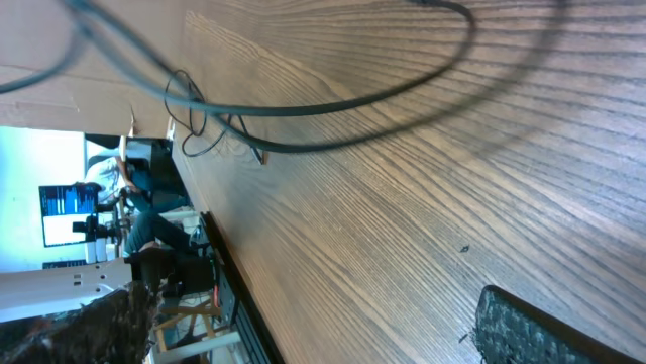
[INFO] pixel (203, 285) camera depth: 56.8 cm.
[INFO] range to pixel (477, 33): 21.8 cm.
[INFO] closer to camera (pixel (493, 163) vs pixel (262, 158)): Pixel (493, 163).
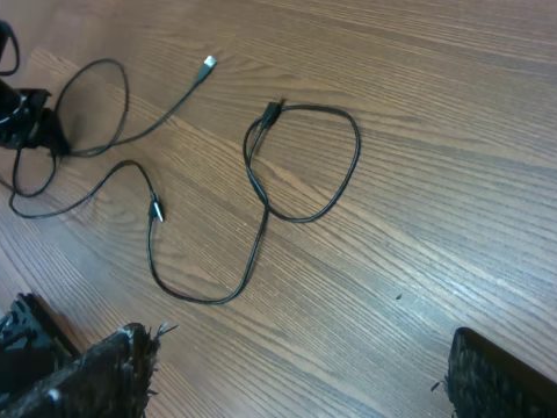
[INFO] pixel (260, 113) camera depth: 51.7 cm.
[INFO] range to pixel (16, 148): 59.0 cm.
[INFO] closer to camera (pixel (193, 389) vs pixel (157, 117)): Pixel (193, 389).
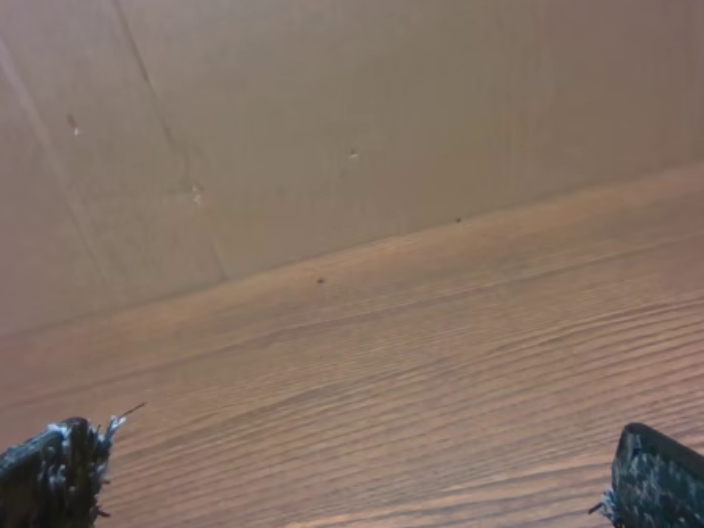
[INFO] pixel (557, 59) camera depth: 55.3 cm.
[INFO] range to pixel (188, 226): 62.8 cm.
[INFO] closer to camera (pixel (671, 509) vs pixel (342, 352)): Pixel (671, 509).
